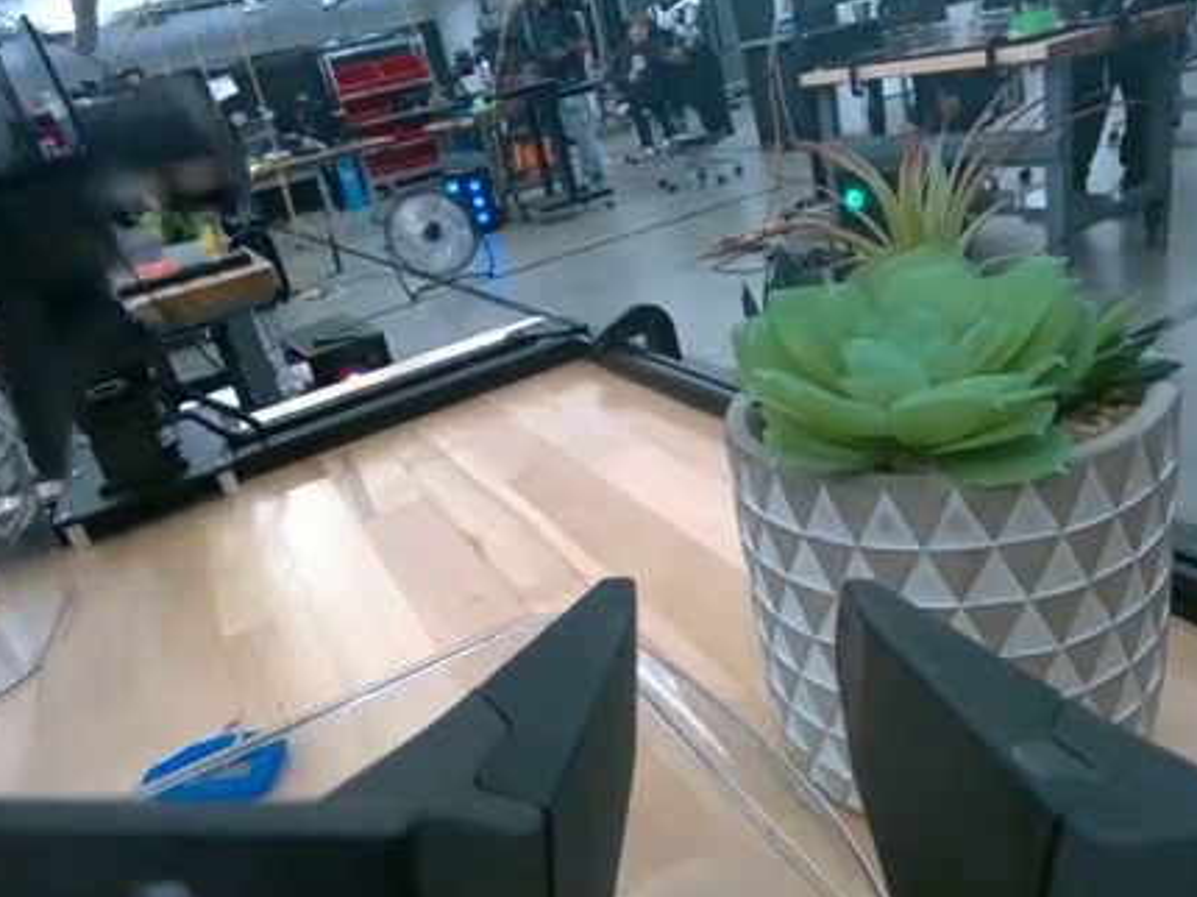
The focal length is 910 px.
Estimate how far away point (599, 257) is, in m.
3.82
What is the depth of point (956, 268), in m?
0.25
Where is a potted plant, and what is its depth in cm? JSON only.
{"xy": [950, 419], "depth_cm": 21.1}
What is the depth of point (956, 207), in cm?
27.2
